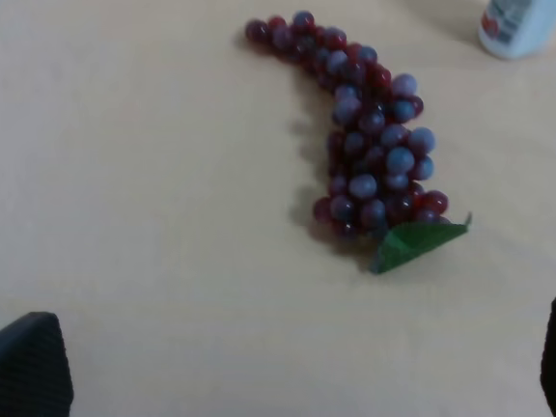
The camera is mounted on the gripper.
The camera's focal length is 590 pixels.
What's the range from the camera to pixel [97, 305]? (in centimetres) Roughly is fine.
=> 38 cm
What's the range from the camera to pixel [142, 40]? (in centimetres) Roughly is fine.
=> 49 cm
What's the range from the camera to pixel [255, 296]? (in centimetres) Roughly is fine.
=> 39 cm
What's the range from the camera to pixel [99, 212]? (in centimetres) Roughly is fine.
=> 42 cm
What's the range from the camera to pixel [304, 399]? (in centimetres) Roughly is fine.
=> 36 cm
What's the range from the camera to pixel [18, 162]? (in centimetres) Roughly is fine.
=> 44 cm
